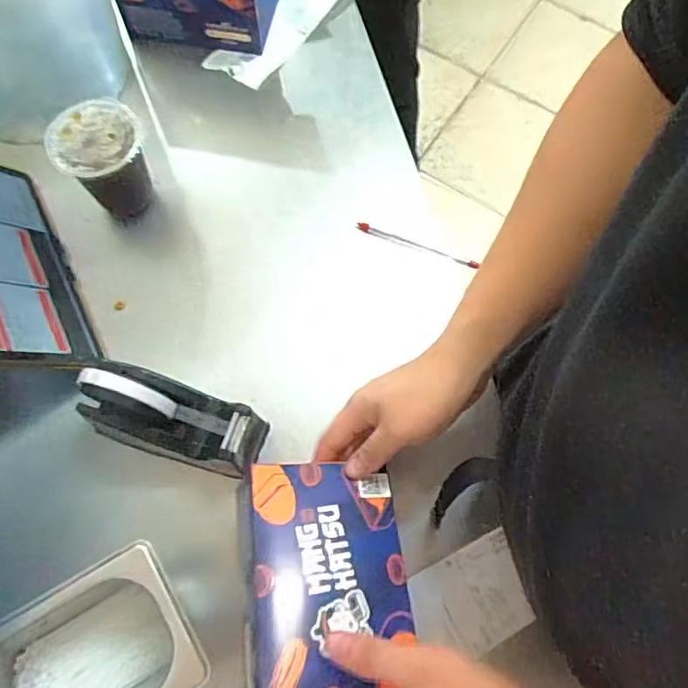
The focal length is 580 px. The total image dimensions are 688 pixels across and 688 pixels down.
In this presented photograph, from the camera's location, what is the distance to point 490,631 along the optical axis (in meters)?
0.49

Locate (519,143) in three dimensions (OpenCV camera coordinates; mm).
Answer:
(499, -571, 1662)

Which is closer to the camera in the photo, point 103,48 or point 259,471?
point 259,471

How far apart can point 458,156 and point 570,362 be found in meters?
1.37

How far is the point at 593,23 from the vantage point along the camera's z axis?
203.1 cm

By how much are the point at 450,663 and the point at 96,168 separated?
0.50 metres

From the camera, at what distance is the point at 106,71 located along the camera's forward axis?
0.68m

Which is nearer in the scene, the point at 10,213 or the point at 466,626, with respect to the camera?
the point at 466,626

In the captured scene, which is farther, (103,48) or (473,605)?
(103,48)

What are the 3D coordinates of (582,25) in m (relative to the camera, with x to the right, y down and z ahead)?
(0.841, -1.121, 2.055)

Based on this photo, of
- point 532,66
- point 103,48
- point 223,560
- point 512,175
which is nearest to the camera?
point 223,560

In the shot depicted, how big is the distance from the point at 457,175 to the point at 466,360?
1.33 meters

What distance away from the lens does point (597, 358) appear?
38.5 cm

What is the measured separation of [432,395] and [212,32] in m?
0.55

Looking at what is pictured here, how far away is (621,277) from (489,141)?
4.632 feet

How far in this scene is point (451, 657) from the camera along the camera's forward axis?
0.36 metres

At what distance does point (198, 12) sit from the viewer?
27.33 inches

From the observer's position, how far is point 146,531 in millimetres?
562

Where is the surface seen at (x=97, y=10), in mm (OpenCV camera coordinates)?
(-272, -368, 644)

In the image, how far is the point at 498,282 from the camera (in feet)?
1.33

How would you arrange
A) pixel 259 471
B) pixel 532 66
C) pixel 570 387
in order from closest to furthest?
pixel 570 387 < pixel 259 471 < pixel 532 66

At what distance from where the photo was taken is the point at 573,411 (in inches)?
15.46

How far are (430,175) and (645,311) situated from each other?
1.35m
